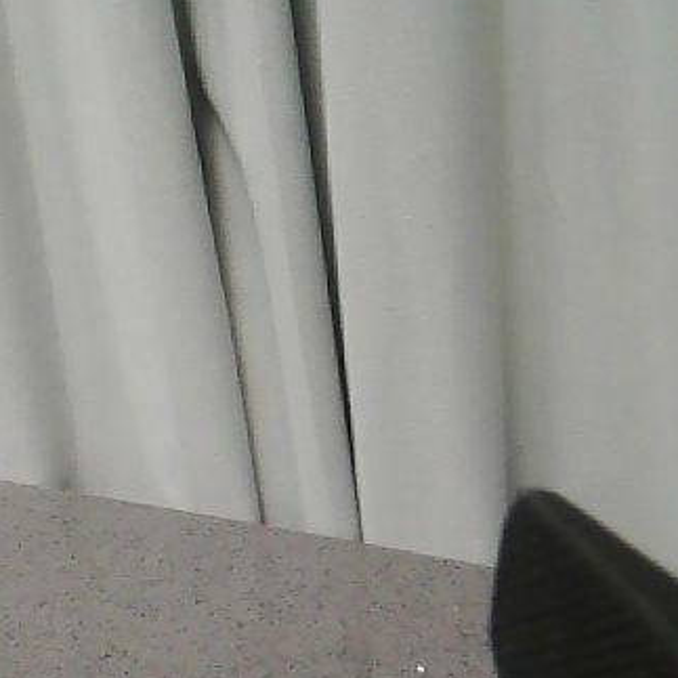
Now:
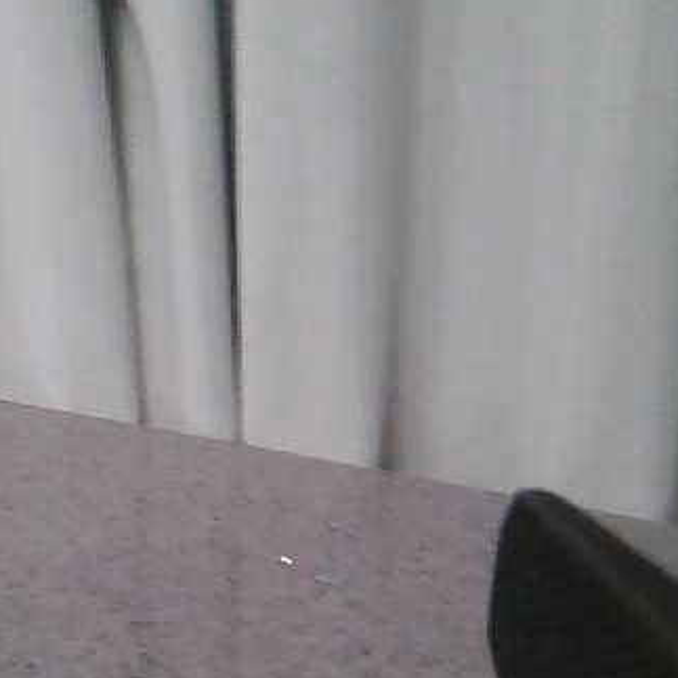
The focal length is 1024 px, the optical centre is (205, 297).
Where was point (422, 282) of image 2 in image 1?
[542, 377]
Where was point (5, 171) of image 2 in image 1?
[121, 281]
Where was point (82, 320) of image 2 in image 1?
[201, 422]
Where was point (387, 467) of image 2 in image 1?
hidden
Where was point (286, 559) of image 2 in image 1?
[420, 667]
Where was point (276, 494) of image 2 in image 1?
[404, 596]
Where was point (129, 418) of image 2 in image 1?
[249, 517]
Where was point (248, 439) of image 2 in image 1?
[370, 539]
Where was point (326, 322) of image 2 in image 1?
[445, 420]
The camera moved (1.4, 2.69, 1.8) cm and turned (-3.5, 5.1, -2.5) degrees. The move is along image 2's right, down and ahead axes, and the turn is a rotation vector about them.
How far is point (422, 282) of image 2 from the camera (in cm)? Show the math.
Same point in image 1: (542, 377)
Lens distortion: small
Without the rotation = (542, 377) rotated by (3.5, -5.1, 2.5) degrees = (440, 325)
Parallax in y = 325 - 282 = 43 px
Pixels from centre = 325 - 297 = 28 px
Depth = (focal length × move down - pixels from centre × move ahead) / parallax = (1024 × 2.69 - 28 × 1.8) / 43 = (2754.56 - 50.4) / 43 = 2704.16 / 43 = 62.9 cm
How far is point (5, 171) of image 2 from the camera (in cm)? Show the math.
Same point in image 1: (121, 281)
Lens distortion: small
Without the rotation = (121, 281) rotated by (3.5, -5.1, 2.5) degrees = (30, 212)
Parallax in y = 212 - 171 = 41 px
Pixels from centre = 212 - 297 = -85 px
Depth = (focal length × move down - pixels from centre × move ahead) / parallax = (1024 × 2.69 - (-85) × 1.8) / 41 = (2754.56 - (-153)) / 41 = 2907.56 / 41 = 70.9 cm
